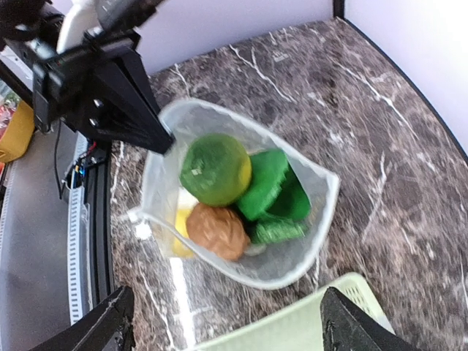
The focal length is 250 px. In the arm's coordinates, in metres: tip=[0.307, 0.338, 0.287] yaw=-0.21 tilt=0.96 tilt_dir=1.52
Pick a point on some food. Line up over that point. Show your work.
Food: pixel (215, 228)
Going straight down, the gripper lands at: (270, 299)
Error right in the image ≈ -0.042 m
Error up in the image ≈ 0.071 m
Image right, in the arm's axes = (cos(yaw), sin(yaw)) = (cos(-0.21), sin(-0.21)) = (0.978, -0.208)
Image up, in the arm's axes = (-sin(yaw), cos(yaw)) = (0.208, 0.978)
Move = error right * image right + error up * image up = -0.042 * (0.978, -0.208) + 0.071 * (0.208, 0.978) = (-0.026, 0.078) m
Target = tip + move = (0.307, 0.338) + (-0.026, 0.078) = (0.281, 0.416) m
Distance to move = sqrt((-0.026)^2 + 0.078^2) = 0.082 m
Lined up already (within 0.02 m)? 0.082 >= 0.02, so no
